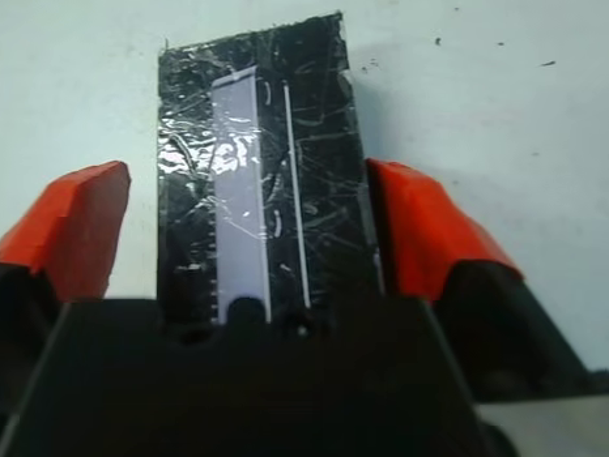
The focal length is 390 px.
What's the range from the camera to the spot at (94, 148) (m)? Leave out the unit. -> 0.123
Calculate the distance from the spot at (94, 148) to the spot at (373, 112). Measure in m. Leave out the unit. -> 0.090
Under 0.3 m from the camera, the spot at (20, 88)? -> yes
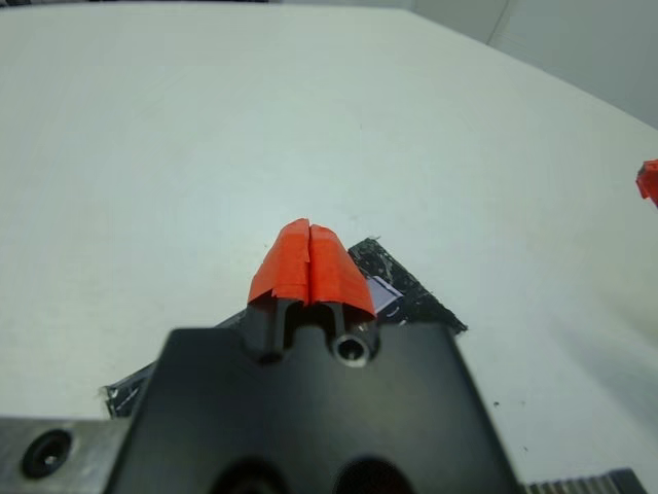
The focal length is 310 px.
What's the range from the camera to the spot at (335, 152) (m)? Leave out the unit. -> 0.244
Calculate the distance from the spot at (190, 29) to the spot at (143, 200). Measure in m. Leave out the unit. -> 0.334
Under 1 m from the camera, the spot at (234, 21)? -> yes
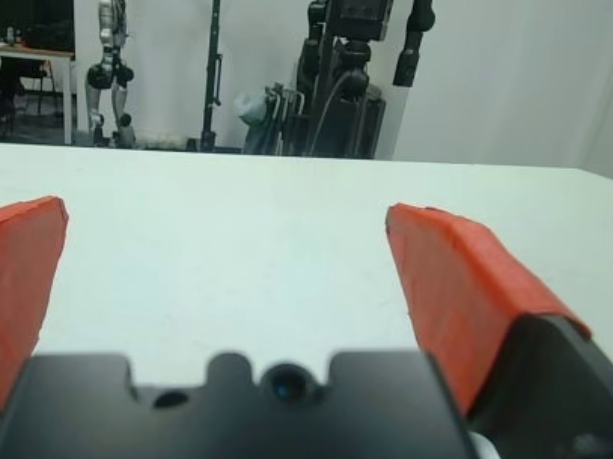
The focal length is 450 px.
What's the range from the camera to the spot at (347, 229) (m)? Leave out the unit. -> 0.478
Calculate the distance from the spot at (70, 307) to the spot at (347, 229). Measure in m. Leave out the unit. -> 0.292
Under 4.9 m from the camera, the spot at (434, 60)? -> yes
